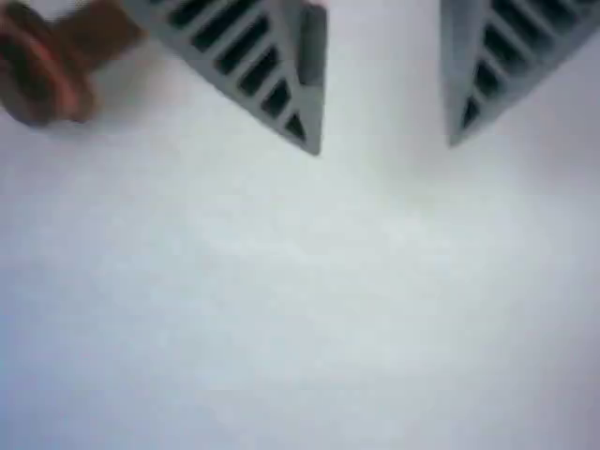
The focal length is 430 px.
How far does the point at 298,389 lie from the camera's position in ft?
0.660

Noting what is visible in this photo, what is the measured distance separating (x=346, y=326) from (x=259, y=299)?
1.61 inches

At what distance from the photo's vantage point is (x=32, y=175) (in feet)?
0.468

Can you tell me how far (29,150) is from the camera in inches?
5.50

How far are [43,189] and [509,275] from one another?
0.597 feet

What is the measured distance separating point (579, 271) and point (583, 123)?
6.6 centimetres

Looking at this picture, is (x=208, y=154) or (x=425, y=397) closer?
(x=208, y=154)

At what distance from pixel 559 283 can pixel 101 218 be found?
187 millimetres

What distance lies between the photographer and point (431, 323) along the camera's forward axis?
0.188 meters

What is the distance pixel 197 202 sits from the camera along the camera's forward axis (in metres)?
0.152

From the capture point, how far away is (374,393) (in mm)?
206

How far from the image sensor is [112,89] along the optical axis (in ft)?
0.435

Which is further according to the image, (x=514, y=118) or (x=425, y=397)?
(x=425, y=397)

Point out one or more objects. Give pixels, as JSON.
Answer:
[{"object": "bolt", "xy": [42, 61]}]

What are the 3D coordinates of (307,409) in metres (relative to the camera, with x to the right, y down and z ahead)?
(0.008, 0.092, 0.207)

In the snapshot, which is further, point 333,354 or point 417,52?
point 333,354

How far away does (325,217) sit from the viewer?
159 mm

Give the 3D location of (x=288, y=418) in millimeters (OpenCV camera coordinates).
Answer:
(-1, 97, 209)
